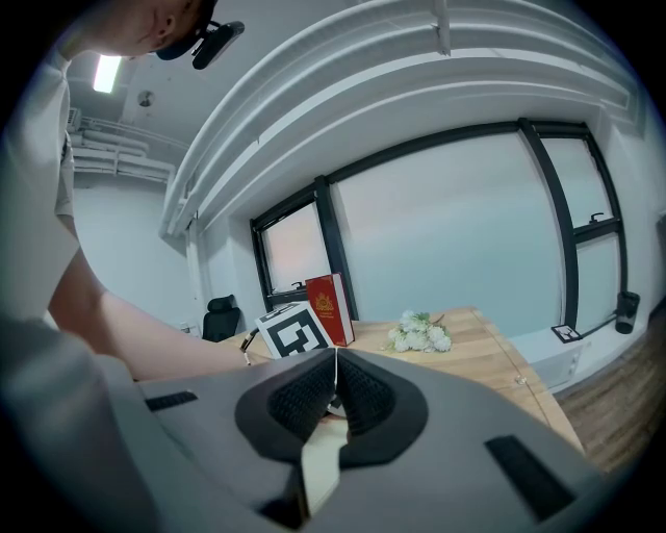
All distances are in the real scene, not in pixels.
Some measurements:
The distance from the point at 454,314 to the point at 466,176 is 35.9 in.
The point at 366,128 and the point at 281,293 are 59.0 in apart.
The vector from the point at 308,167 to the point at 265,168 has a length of 15.3 in.
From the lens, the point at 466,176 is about 29.9 in away.
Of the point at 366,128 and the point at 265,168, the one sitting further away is the point at 265,168.
